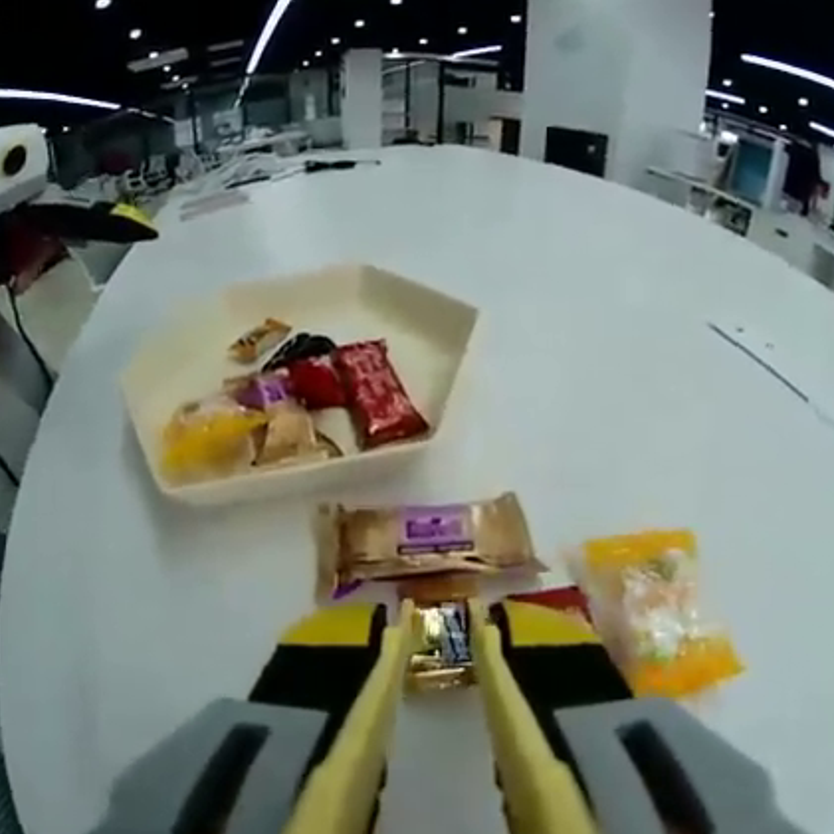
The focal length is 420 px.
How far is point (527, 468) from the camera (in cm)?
20.0
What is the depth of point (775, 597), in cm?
13.8
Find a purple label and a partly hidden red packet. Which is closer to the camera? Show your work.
Purple label: at (432, 529), depth: about 15.0 cm
Partly hidden red packet: at (383, 411), depth: about 19.9 cm
Compare the depths: 15.0 < 19.9
Closer: purple label
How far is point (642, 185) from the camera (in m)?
2.331
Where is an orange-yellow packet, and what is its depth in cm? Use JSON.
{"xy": [638, 575], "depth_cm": 13.7}
